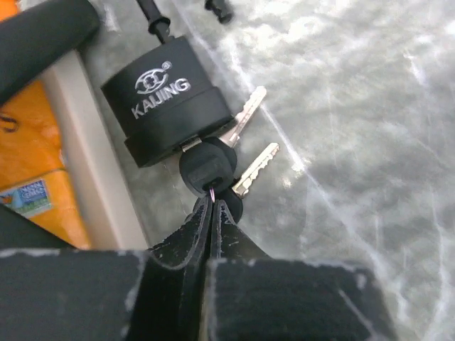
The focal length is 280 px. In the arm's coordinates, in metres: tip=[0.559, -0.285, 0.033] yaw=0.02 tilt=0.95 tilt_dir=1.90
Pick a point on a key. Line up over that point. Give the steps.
Key: at (232, 195)
Where the gripper would land: (225, 202)
Error right in the image ≈ 0.007 m
Error up in the image ≈ 0.005 m
Image right, in the arm's axes = (cos(yaw), sin(yaw)) = (cos(0.02), sin(0.02)) = (1.000, 0.020)
Image up, in the arm's axes = (-sin(yaw), cos(yaw)) = (-0.020, 1.000)
Move = error right × image right + error up × image up = 0.007 × (1.000, 0.020) + 0.005 × (-0.020, 1.000) = (0.007, 0.005) m
Target = tip + move = (0.559, -0.285) + (0.007, 0.005) = (0.566, -0.280) m
Length of the move = √(0.007² + 0.005²) = 0.009 m
Lined up already (within 0.02 m)? 0.009 < 0.02, so yes
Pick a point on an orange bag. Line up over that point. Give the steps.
Orange bag: at (35, 185)
Where the gripper would land: (225, 202)
Error right in the image ≈ -0.083 m
Error up in the image ≈ 0.010 m
Image right, in the arm's axes = (cos(yaw), sin(yaw)) = (cos(0.02), sin(0.02)) = (1.000, 0.020)
Image up, in the arm's axes = (-sin(yaw), cos(yaw)) = (-0.020, 1.000)
Move = error right × image right + error up × image up = -0.083 × (1.000, 0.020) + 0.010 × (-0.020, 1.000) = (-0.083, 0.008) m
Target = tip + move = (0.559, -0.285) + (-0.083, 0.008) = (0.476, -0.277) m
Length of the move = √((-0.083)² + 0.008²) = 0.083 m
Lined up already (within 0.02 m)? 0.083 ≥ 0.02, so no
